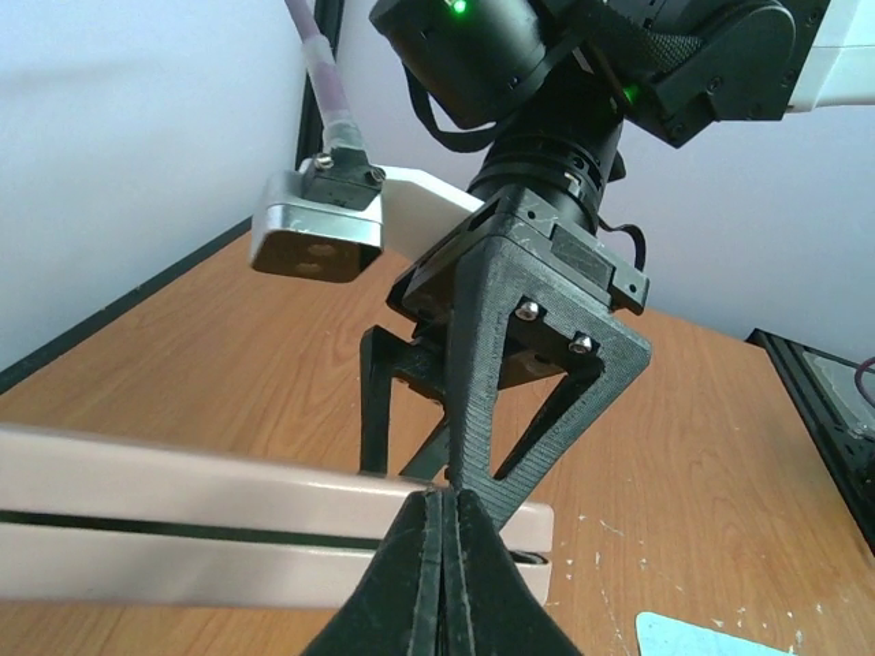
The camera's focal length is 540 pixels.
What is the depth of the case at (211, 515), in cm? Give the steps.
Real span ~ 3.5 cm
Edges: (209, 606), (214, 452)
Span in the image = sqrt((214 - 209)**2 + (606 - 452)**2) = 154 px
Distance = focal length * real span / span in the image = 540 * 3.5 / 154 = 12.3 cm
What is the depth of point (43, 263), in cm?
42.2
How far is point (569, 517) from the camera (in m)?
0.42
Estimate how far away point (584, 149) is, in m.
0.22
